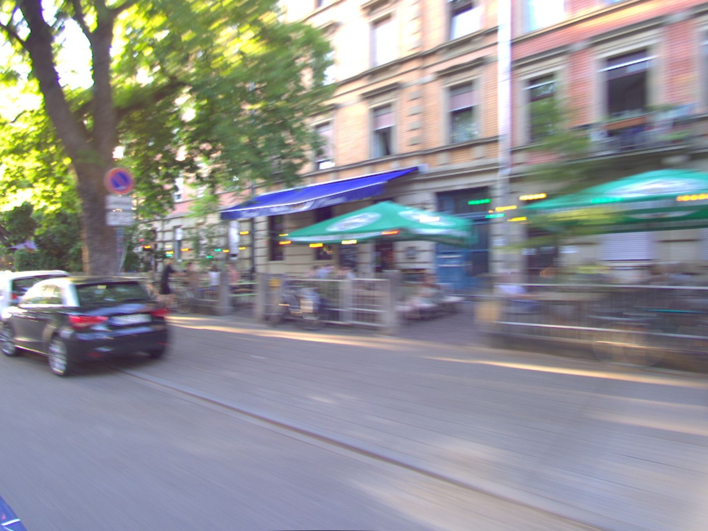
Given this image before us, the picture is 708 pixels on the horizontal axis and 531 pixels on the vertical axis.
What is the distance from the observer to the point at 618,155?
11.7 metres

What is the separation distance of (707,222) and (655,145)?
7.31 feet

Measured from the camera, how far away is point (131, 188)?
32.3 feet

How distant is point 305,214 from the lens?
64.1 feet

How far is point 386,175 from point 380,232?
24.1 ft

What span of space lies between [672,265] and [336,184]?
1126cm

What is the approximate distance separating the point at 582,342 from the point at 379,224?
470 cm

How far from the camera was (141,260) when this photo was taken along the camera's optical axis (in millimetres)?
23791

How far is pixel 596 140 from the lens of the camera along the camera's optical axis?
21.2 feet

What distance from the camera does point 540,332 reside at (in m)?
8.50

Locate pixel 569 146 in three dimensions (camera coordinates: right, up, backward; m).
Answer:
(3.18, 1.71, -6.77)

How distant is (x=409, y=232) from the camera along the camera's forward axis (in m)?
9.24

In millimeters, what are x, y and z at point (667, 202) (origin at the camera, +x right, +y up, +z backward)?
(4852, 953, -7188)

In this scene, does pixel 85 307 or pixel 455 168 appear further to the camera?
pixel 455 168

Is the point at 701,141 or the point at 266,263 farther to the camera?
the point at 266,263

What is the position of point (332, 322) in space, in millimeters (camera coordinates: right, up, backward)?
(-498, -1230, -9774)

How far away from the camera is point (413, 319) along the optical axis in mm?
10170

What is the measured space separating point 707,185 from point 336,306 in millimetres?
6964

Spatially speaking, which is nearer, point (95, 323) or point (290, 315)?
point (95, 323)

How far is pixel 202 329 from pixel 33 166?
30.0ft

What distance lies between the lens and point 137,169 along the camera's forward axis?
50.6 ft

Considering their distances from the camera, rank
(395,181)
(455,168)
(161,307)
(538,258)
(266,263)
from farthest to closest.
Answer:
1. (266,263)
2. (395,181)
3. (455,168)
4. (538,258)
5. (161,307)

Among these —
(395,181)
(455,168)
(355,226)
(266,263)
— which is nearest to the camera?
(355,226)
